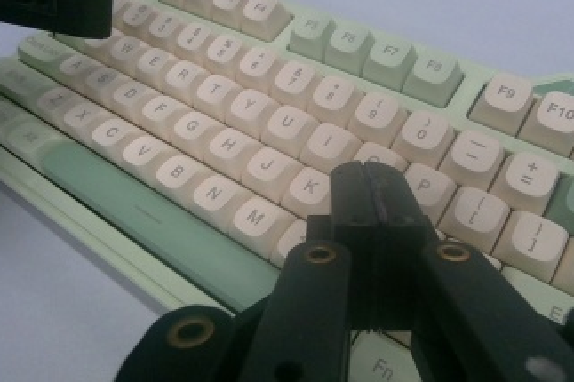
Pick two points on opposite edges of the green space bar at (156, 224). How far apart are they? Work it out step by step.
Physical span ≈ 1.7 cm
Endpoints: (143, 245), (171, 203)
Span in the image = √((171 − 143)² + (245 − 203)²) = 50 px
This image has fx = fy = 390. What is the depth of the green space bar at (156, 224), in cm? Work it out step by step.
Depth = focal length × physical span ÷ span in the image = 390 × 1.7 ÷ 50 = 13.3 cm
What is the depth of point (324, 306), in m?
0.058
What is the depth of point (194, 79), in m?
0.164
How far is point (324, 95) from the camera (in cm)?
14.9
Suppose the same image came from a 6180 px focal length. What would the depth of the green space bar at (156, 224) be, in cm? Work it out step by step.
Depth = focal length × physical span ÷ span in the image = 6180 × 1.7 ÷ 50 = 210.1 cm
